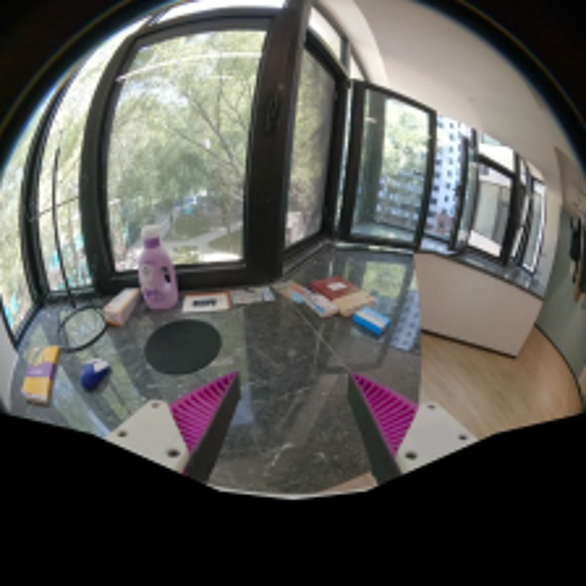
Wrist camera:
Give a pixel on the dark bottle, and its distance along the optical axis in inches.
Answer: not in this picture
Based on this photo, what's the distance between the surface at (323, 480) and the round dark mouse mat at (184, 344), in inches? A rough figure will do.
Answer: 18
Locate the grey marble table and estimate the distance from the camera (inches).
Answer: (294, 367), 20 in
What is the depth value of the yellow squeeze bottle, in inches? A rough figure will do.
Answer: can't see any yellow squeeze bottle
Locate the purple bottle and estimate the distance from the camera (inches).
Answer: (158, 268), 24 in
